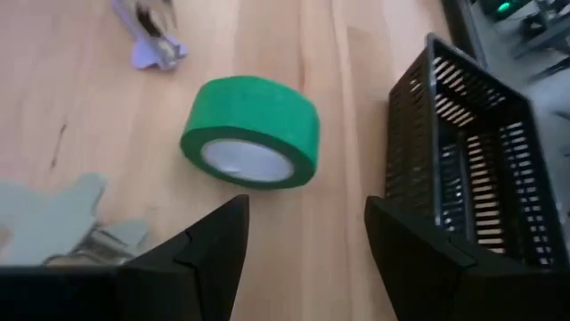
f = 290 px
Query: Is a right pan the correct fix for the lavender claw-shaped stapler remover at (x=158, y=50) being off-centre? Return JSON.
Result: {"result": "no"}
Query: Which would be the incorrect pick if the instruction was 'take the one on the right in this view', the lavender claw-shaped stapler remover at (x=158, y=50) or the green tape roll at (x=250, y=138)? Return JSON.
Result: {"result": "the lavender claw-shaped stapler remover"}
